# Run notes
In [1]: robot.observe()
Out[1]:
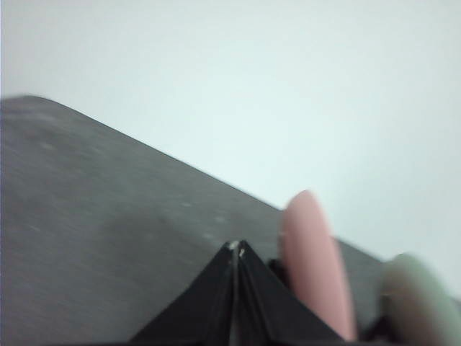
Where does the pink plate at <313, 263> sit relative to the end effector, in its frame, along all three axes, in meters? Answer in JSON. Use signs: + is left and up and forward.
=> {"left_m": -0.057, "up_m": -0.078, "forward_m": 0.101}
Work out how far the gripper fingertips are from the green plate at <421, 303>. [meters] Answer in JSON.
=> {"value_m": 0.268}
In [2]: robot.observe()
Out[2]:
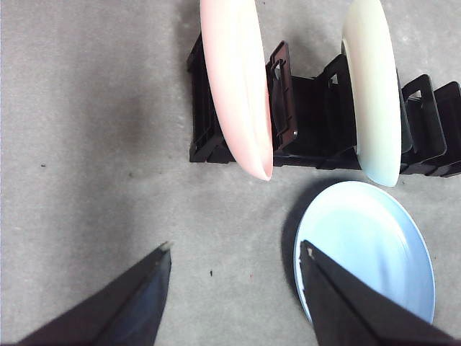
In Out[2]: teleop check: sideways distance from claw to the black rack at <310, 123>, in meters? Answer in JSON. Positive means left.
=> {"left_m": -0.093}
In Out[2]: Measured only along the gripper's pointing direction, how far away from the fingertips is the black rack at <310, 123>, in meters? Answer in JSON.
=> {"value_m": 0.306}
